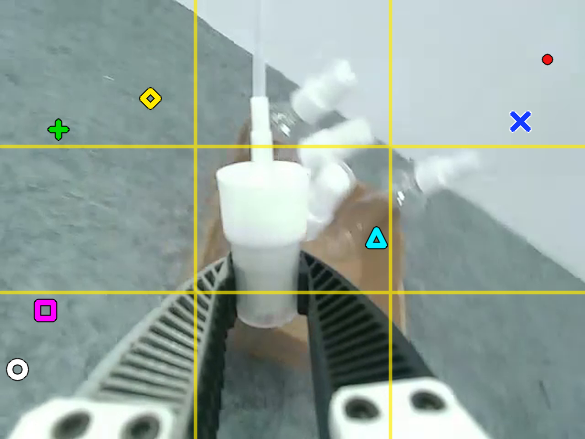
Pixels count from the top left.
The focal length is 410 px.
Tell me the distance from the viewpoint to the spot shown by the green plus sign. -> Approximately 26.9 cm.
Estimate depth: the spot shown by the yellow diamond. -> That's 31.3 cm.
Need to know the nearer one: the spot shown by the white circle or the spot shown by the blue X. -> The spot shown by the white circle, it seems.
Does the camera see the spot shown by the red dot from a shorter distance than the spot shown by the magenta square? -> No
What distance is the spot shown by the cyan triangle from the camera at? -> About 35.3 cm from the camera.
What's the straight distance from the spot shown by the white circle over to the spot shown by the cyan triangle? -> Estimated: 26.2 cm.
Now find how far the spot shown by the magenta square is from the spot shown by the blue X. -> 46.7 cm
